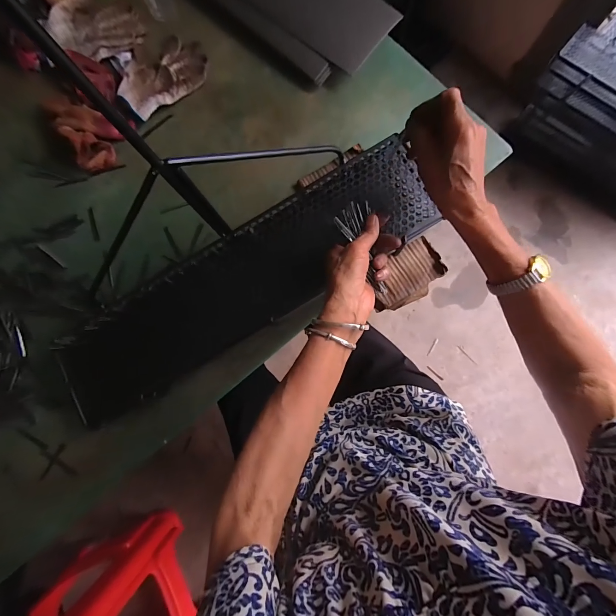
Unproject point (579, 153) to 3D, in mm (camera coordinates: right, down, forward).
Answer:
(910, -519, 1003)

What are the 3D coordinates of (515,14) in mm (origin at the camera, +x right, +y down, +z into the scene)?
(705, -994, 1015)

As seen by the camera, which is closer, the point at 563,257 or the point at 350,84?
the point at 350,84

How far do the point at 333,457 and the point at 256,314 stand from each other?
0.229 metres

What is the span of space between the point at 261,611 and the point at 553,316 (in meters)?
0.379

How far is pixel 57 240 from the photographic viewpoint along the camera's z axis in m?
0.512

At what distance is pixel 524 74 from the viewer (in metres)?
1.081

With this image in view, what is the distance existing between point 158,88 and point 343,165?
39.0 centimetres

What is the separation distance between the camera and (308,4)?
55.9cm

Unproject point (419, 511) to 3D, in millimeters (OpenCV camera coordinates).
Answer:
(92, 167, 245)

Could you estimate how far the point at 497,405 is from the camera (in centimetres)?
101.6

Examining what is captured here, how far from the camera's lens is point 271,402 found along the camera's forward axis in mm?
311

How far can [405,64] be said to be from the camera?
0.528m

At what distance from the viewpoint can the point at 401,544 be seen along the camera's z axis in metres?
0.249

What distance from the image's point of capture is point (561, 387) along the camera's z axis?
0.326m

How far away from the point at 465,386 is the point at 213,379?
0.918 m

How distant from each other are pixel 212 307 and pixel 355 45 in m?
0.608

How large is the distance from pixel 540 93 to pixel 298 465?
125.7cm

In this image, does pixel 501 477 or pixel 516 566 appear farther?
pixel 501 477

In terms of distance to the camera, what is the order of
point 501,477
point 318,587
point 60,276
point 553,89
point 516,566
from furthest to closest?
point 501,477 → point 553,89 → point 60,276 → point 318,587 → point 516,566

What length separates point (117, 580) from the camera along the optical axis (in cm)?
80.0

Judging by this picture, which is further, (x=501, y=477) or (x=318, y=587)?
(x=501, y=477)

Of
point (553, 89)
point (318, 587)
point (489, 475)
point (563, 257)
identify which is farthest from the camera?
point (563, 257)
